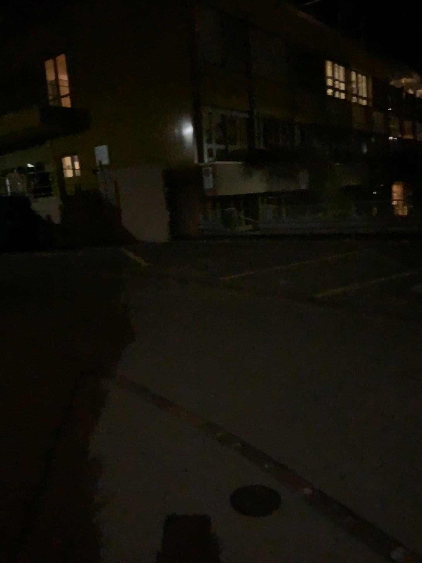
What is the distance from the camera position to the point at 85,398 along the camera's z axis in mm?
3877

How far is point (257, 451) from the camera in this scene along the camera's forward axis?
2.92 m

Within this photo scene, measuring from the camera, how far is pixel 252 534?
2205 mm

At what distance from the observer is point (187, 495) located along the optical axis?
2.50m

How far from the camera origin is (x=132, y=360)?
473cm

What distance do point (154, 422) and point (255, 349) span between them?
1731 mm

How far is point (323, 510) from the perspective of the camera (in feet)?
7.66

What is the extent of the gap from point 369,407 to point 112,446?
1.85m

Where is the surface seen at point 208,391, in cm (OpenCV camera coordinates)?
(-1, 96, 388)

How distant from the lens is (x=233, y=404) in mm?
3600

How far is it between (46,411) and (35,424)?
22cm

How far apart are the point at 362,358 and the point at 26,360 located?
3.35 meters

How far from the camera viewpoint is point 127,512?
7.81 ft

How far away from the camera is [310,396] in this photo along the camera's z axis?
367 centimetres

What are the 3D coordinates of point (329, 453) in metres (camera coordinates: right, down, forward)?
(0.72, 1.07, 2.84)

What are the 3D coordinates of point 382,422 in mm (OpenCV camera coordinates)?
(1174, 1000, 3195)
